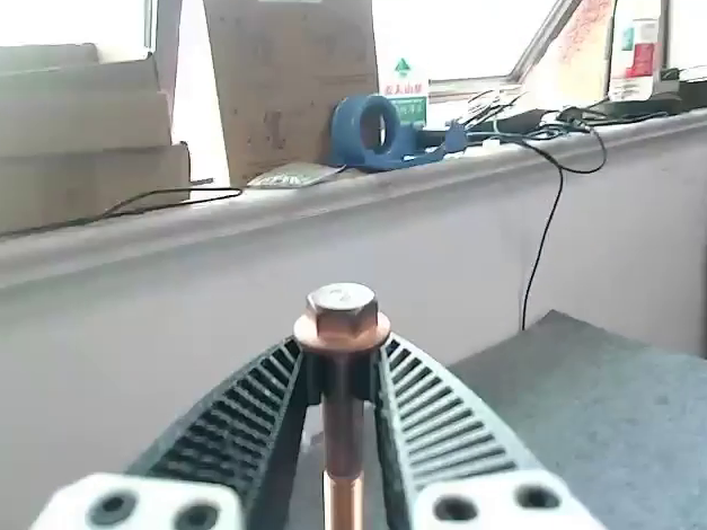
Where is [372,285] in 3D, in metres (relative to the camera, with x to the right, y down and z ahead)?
(0.021, 0.022, 0.545)

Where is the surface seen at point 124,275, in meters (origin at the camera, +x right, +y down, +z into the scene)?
(-0.179, 0.008, 0.400)

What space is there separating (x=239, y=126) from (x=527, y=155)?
1.145ft

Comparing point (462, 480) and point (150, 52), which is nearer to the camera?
point (462, 480)

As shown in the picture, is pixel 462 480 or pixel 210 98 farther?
pixel 210 98

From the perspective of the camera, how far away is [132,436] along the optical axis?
1.403 feet

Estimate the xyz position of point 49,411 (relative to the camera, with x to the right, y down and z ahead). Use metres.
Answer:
(-0.231, 0.111, 0.388)

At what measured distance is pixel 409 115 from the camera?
1.928 feet

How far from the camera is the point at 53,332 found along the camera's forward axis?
0.379 metres

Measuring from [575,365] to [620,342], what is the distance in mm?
88

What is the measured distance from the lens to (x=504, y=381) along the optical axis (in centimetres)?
59.7

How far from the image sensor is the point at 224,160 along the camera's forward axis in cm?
46.3

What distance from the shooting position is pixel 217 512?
0.070 meters

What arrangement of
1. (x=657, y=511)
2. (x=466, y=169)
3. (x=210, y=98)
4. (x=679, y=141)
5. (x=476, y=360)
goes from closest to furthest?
(x=657, y=511)
(x=210, y=98)
(x=466, y=169)
(x=476, y=360)
(x=679, y=141)

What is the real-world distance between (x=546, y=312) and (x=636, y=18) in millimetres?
461

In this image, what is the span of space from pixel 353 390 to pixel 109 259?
30.9cm

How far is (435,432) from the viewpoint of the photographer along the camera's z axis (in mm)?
88

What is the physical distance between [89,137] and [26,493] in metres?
0.274

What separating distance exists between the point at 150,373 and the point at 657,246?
84.1cm

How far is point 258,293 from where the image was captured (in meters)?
0.470

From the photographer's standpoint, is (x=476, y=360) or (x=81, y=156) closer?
(x=81, y=156)

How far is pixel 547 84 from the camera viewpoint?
1254mm

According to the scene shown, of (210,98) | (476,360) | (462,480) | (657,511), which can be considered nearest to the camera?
(462,480)
